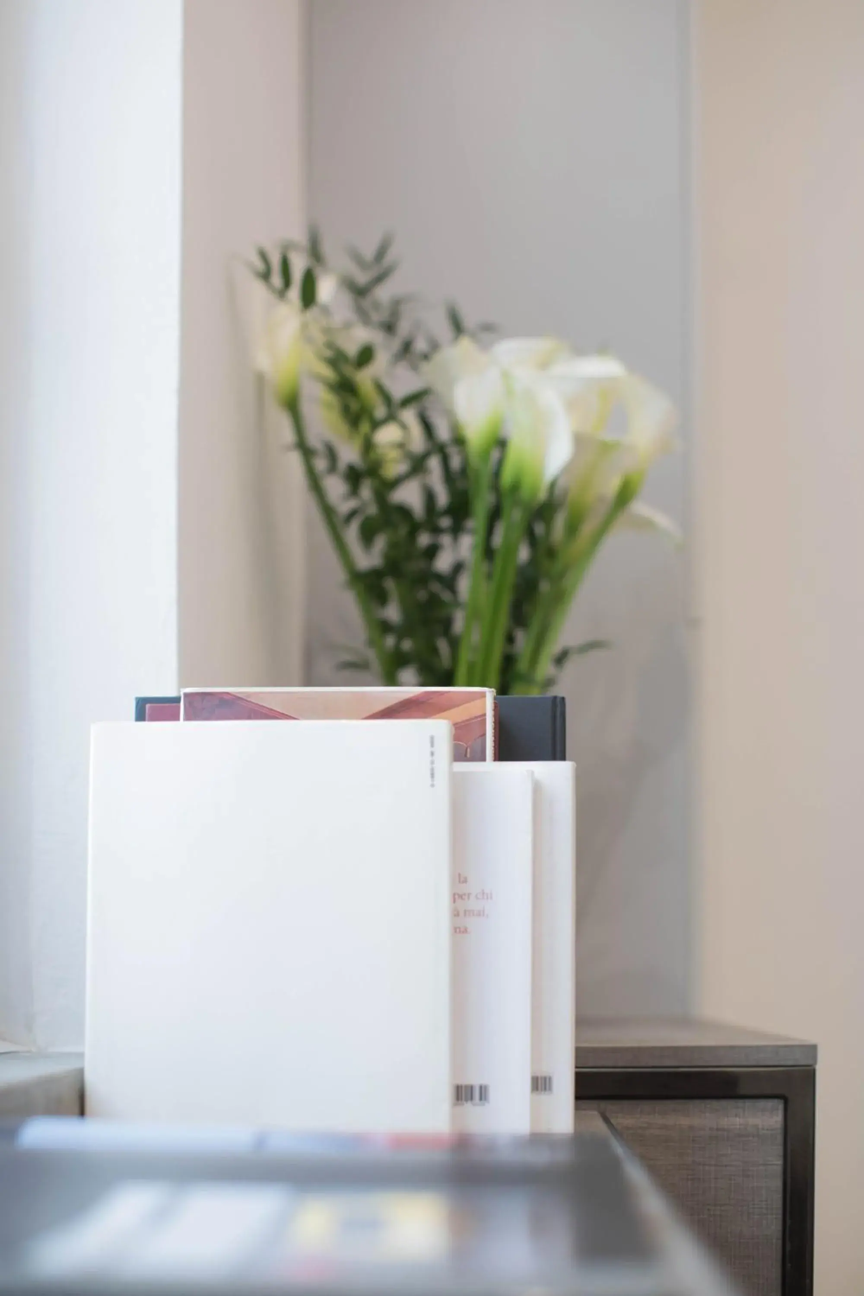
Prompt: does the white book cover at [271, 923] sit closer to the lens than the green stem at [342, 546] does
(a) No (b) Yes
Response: b

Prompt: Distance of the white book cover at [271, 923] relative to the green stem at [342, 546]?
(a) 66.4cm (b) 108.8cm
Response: a

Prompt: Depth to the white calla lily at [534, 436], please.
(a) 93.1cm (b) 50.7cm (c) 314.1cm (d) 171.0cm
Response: d

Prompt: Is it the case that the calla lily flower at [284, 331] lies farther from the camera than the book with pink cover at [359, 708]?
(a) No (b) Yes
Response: b

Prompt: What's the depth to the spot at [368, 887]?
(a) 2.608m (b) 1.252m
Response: b

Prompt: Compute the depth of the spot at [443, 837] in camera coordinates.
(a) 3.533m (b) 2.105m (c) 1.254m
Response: c

